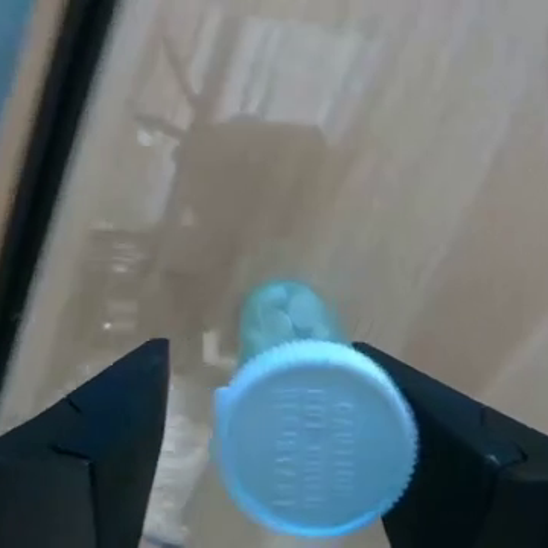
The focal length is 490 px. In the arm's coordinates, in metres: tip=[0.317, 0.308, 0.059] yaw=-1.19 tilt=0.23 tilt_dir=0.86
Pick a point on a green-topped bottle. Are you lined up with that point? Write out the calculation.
Green-topped bottle: pixel (314, 434)
Where the gripper would land: (260, 364)
Error right in the picture ≈ 0.008 m
Error up in the picture ≈ 0.006 m, after correcting for the viewing angle (in raw pixels, the point is below the landing spot)
Picture right, in the arm's axes = (cos(yaw), sin(yaw)) = (cos(-1.19), sin(-1.19)) = (0.372, -0.928)
Picture up, in the arm's axes = (-sin(yaw), cos(yaw)) = (0.928, 0.372)
Move = error right * picture right + error up * picture up = 0.008 * (0.372, -0.928) + 0.006 * (0.928, 0.372) = (0.009, -0.005) m
New position = tip + move = (0.317, 0.308) + (0.009, -0.005) = (0.326, 0.303) m
Length of the move = sqrt(0.009^2 + (-0.005)^2) = 0.010 m
Lined up (within 0.02 m)? 0.010 < 0.02, so yes
